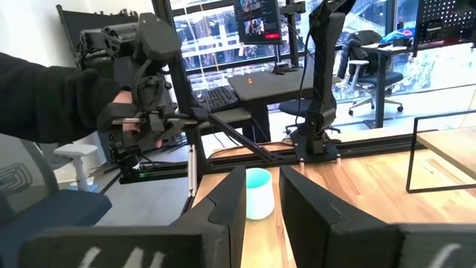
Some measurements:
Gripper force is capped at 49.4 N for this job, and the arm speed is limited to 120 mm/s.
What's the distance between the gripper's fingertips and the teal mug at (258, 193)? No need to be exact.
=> About 0.42 m straight-line.
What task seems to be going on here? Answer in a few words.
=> Probably picking up a cup
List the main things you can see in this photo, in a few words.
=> Cup, gripper, robot arms, chairs, desks, keyboard, screen
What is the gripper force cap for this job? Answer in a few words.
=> 49.4 N
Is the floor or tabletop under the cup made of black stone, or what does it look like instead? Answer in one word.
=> Wood
